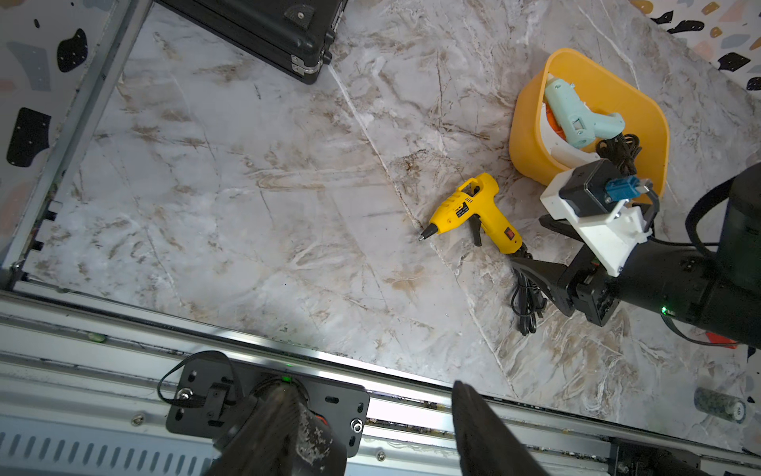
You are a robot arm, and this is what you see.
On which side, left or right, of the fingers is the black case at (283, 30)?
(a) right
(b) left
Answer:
b
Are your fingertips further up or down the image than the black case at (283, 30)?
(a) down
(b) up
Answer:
a
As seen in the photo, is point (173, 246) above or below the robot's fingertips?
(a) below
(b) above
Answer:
b
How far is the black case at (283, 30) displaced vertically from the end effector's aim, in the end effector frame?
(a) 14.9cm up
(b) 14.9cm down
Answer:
a
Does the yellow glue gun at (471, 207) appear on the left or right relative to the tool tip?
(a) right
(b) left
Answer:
a
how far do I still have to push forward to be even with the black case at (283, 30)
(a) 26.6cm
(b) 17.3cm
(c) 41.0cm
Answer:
a
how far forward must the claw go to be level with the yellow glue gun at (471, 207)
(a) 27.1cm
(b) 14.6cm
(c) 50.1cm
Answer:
a
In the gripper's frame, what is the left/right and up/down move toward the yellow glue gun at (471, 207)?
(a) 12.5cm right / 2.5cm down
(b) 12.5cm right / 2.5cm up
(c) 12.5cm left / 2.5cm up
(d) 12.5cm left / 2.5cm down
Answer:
a
